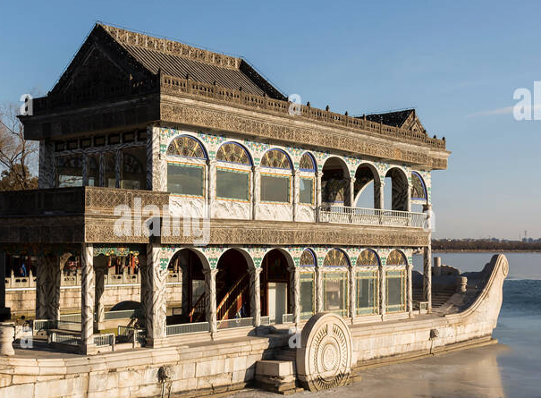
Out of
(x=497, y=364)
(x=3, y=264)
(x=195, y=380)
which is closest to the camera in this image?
(x=195, y=380)

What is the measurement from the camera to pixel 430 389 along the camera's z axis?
32.6 metres

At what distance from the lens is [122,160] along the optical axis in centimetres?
3077

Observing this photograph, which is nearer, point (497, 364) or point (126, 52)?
point (126, 52)

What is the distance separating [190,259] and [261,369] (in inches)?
284

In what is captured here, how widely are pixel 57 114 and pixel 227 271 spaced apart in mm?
12342

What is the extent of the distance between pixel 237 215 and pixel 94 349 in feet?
31.1

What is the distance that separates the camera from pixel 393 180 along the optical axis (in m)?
43.9

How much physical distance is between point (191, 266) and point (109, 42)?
11.4 metres

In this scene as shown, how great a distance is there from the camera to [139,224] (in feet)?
86.0

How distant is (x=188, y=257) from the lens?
34.8 m

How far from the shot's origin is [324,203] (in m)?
38.9

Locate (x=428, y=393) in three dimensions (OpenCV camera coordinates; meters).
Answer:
(6.73, 8.37, 31.76)

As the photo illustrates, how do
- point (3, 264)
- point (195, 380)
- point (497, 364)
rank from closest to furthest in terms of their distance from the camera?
point (195, 380)
point (3, 264)
point (497, 364)

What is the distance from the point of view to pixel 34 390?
873 inches

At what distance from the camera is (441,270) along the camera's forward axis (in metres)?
56.2

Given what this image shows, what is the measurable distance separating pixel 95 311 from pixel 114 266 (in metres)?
10.6

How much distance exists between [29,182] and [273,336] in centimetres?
3173

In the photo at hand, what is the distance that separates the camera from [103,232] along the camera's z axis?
24.9m

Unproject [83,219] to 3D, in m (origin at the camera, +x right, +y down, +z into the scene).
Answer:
(-6.44, 0.68, 24.38)

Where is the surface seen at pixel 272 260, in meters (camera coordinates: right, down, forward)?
(0.06, 3.14, 36.95)

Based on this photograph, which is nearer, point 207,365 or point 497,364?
point 207,365

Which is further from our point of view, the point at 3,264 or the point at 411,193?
the point at 411,193
